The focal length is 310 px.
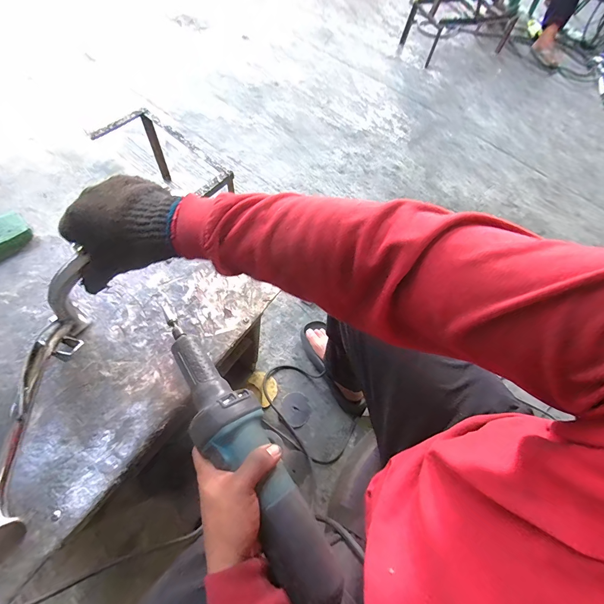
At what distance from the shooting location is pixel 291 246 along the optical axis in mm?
277

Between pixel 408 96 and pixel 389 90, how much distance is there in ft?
0.342

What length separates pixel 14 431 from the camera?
14.51 inches

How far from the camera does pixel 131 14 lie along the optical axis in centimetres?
170.4

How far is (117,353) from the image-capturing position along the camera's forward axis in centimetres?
48.4

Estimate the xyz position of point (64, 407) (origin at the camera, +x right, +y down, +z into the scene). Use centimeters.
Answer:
(-33.8, 15.0, 44.4)

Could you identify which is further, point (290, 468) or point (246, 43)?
point (246, 43)

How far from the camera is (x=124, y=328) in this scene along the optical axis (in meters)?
0.500

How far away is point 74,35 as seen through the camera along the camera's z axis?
1.550 meters

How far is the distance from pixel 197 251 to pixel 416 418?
0.381 metres

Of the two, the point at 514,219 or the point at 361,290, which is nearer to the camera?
the point at 361,290

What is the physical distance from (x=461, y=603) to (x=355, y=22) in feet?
8.048

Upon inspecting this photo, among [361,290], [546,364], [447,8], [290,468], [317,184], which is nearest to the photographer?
[546,364]

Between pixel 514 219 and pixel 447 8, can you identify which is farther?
pixel 447 8

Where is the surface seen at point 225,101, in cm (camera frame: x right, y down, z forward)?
(-34.6, -90.4, 140.9)

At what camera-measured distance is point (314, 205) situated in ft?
0.888

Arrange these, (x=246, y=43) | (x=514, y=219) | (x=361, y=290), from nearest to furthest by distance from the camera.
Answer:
(x=361, y=290) → (x=514, y=219) → (x=246, y=43)

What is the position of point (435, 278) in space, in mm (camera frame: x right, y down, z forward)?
(100, -18, 233)

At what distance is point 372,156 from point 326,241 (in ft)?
4.287

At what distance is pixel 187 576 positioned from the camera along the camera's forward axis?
0.351 metres

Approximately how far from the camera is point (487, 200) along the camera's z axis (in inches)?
55.53

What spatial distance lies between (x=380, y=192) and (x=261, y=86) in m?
0.802

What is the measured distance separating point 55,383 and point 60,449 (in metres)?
0.094
